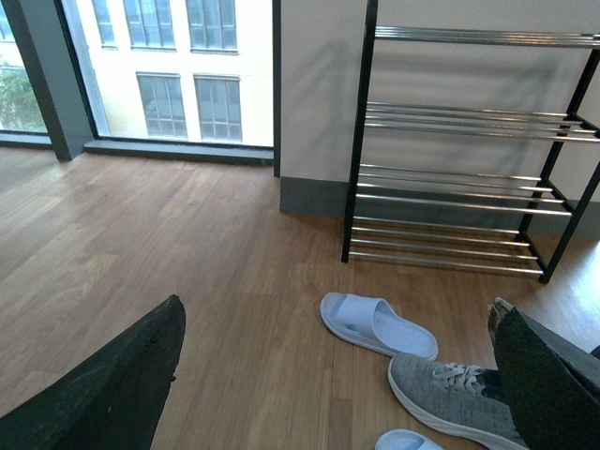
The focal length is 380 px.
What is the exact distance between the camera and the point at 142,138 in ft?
5.942

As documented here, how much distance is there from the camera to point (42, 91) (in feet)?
4.705

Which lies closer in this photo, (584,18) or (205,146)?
(584,18)

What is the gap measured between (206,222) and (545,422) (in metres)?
1.092

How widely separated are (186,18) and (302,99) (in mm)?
916

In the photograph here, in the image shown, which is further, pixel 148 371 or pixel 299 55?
pixel 299 55

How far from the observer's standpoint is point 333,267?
0.925 metres

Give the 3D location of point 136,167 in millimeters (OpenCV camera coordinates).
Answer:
(-648, -251, 1482)

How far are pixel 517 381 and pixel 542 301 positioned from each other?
894 millimetres

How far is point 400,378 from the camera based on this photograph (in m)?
0.614

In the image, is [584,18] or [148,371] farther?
[584,18]

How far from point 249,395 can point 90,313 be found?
409 millimetres

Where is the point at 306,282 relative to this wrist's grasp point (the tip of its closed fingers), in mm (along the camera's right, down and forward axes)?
(6, 101, 775)

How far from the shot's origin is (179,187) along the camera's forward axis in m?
1.328

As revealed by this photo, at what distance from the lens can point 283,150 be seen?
1.044 m

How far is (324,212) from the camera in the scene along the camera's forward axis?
3.730 ft

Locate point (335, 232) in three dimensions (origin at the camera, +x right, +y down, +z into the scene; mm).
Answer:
(101, 4, 1063)

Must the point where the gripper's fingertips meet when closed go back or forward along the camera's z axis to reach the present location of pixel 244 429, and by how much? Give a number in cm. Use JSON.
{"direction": "forward", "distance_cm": 48.6}

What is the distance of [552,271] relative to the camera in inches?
34.28

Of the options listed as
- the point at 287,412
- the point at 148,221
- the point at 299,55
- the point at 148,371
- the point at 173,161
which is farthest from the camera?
the point at 173,161

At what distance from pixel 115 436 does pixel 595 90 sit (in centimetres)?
106.5

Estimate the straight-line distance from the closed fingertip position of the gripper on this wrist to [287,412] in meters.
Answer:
0.584

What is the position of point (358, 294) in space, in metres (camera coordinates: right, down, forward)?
(0.133, 0.145, 0.844)

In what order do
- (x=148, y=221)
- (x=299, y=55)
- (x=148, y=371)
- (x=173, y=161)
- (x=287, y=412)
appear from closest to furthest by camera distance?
(x=148, y=371)
(x=287, y=412)
(x=299, y=55)
(x=148, y=221)
(x=173, y=161)

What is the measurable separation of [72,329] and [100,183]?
740mm

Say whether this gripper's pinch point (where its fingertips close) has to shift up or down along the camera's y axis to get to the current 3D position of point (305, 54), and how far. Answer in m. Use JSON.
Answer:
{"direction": "up", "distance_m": 0.435}

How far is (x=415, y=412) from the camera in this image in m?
0.577
